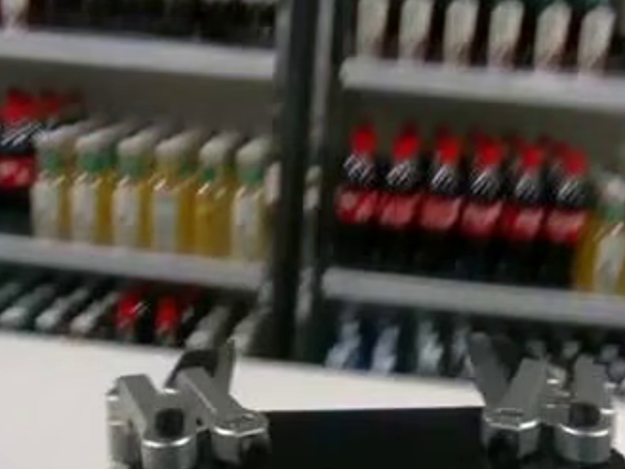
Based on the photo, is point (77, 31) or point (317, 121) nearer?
point (317, 121)

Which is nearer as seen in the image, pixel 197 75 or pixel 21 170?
pixel 21 170

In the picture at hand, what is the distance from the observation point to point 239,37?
1.080 meters

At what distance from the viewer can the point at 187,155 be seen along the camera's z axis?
1127mm

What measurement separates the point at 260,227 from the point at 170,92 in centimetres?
46.6

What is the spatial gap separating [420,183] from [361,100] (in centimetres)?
31.7

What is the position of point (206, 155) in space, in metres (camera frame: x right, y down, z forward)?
(-0.181, -0.137, 1.096)

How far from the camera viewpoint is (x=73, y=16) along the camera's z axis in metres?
1.097

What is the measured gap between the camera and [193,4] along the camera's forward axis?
3.520ft

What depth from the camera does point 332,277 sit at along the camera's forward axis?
1.056 metres

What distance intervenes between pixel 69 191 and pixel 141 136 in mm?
159

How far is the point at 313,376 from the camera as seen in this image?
1.881ft

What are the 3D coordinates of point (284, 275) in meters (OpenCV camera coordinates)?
(-0.042, 0.064, 1.004)

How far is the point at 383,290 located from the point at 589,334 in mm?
477

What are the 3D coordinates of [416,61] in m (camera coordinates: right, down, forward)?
(0.174, -0.287, 1.038)

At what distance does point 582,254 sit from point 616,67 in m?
0.315

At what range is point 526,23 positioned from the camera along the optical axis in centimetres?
101.3

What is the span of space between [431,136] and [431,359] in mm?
462

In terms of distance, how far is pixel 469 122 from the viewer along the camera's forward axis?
127.8 cm

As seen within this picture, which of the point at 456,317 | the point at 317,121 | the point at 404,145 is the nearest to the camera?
the point at 317,121

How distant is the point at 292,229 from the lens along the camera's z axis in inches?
38.93

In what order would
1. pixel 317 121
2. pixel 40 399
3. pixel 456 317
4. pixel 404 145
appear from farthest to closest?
pixel 456 317 > pixel 404 145 > pixel 317 121 > pixel 40 399

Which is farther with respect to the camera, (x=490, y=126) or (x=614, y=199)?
(x=490, y=126)
